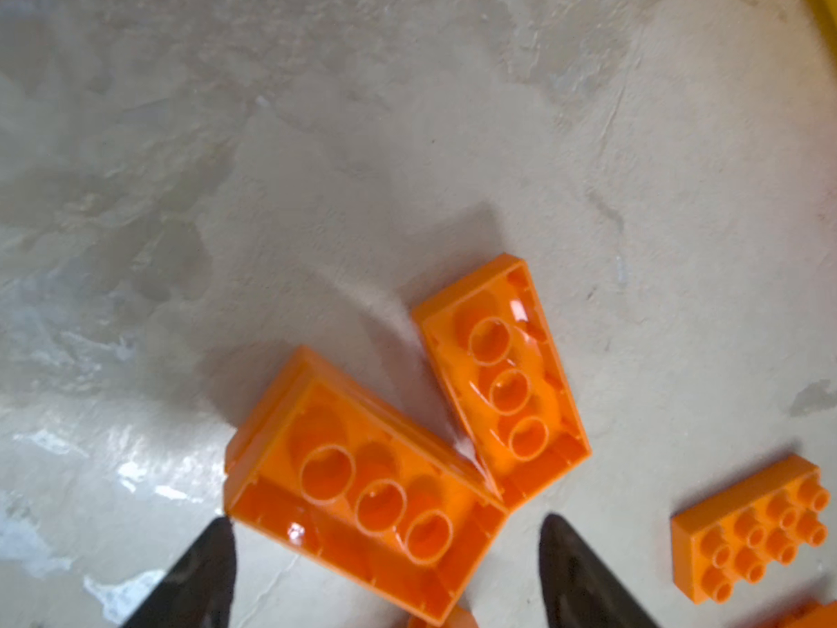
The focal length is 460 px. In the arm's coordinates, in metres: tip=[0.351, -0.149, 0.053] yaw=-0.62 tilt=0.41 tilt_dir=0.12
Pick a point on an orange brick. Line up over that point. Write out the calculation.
Orange brick: at (750, 524)
Going straight down, the gripper lands at: (364, 498)
Gap right in the image ~ 0.150 m
Gap up in the image ~ -0.050 m
Image right, in the arm's axes = (cos(yaw), sin(yaw)) = (cos(-0.62), sin(-0.62)) = (0.814, -0.581)
Image up, in the arm's axes = (-sin(yaw), cos(yaw)) = (0.581, 0.814)
Move = gap right * image right + gap up * image up = 0.150 * (0.814, -0.581) + (-0.050) * (0.581, 0.814) = (0.093, -0.128) m
Goal = tip + move = (0.351, -0.149) + (0.093, -0.128) = (0.444, -0.277) m
Length of the move = sqrt(0.093**2 + (-0.128)**2) = 0.158 m
Already lined up (within 0.02 m)? 0.158 >= 0.02, so no
